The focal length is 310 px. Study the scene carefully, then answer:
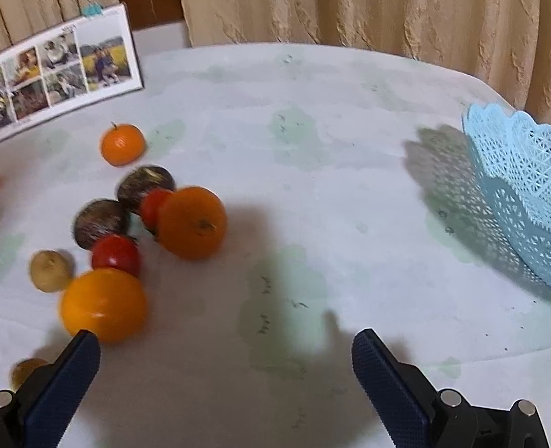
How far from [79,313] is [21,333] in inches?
2.75

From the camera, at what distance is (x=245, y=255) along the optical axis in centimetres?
17.4

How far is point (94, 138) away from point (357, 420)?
34.4cm

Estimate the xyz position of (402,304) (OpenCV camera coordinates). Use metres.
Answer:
(0.068, 0.040, 0.151)

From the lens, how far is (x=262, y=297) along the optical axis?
0.508 ft

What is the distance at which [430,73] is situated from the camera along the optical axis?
0.427 m

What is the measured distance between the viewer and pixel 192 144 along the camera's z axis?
0.263 meters

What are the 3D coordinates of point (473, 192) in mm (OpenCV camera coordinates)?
(163, -28, 217)

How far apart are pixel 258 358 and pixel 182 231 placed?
0.073m

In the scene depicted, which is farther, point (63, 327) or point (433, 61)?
point (433, 61)

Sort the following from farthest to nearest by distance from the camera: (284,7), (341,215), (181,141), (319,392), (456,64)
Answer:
(456,64) → (284,7) → (181,141) → (341,215) → (319,392)

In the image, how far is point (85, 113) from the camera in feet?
1.160

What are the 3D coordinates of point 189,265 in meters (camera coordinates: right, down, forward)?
(-0.048, 0.023, 0.169)

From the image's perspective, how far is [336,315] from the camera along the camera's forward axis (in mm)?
147

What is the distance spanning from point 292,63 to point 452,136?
10.04 inches

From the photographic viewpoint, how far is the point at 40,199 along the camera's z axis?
219 mm

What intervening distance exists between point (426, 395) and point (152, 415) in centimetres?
11.0

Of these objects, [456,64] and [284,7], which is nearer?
[284,7]

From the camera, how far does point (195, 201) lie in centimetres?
15.7

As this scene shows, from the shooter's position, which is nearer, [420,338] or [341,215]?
[420,338]

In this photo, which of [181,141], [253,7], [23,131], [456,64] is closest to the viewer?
[181,141]

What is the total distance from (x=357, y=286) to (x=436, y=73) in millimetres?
459

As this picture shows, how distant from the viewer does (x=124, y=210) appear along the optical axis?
186mm
